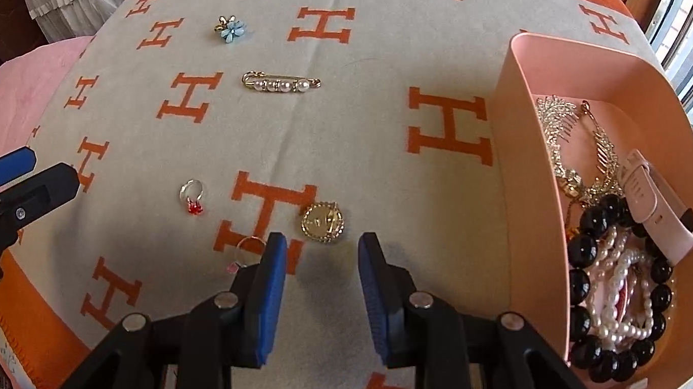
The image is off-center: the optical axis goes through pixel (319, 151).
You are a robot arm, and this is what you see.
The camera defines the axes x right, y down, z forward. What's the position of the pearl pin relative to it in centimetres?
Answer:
(-2.5, -4.8, 18.5)
